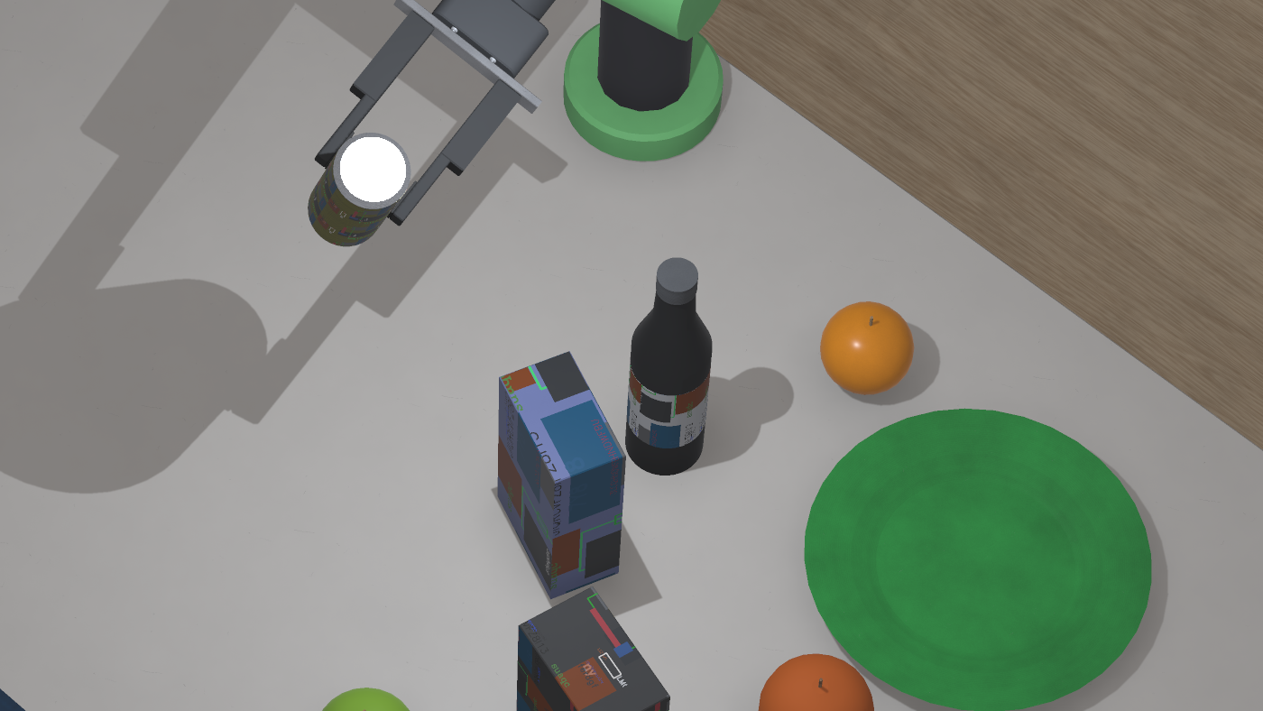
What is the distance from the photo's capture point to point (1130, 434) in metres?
3.127

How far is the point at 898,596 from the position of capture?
3038 mm

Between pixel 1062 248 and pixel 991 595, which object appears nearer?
pixel 991 595

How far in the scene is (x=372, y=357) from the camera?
3.141 meters

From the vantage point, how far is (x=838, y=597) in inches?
119.07

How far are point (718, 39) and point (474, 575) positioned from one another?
4.298ft

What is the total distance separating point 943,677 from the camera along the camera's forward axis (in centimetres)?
299.3

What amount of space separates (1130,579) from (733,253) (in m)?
0.419

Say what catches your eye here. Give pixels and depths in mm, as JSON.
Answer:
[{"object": "box", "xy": [560, 474], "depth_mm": 2891}, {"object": "bottle", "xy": [669, 376], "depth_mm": 2975}]

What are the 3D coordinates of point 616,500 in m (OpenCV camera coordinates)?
(-0.011, 0.105, 2.949)

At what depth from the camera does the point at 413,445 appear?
309.9 centimetres

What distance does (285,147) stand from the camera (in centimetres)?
324.5

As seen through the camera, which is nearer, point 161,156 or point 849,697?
point 849,697

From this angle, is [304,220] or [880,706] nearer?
[880,706]

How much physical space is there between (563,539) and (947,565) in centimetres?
30.3

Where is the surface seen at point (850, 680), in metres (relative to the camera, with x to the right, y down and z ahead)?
(0.158, 0.234, 2.921)

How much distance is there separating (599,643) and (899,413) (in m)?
0.423

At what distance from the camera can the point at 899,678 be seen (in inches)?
117.59
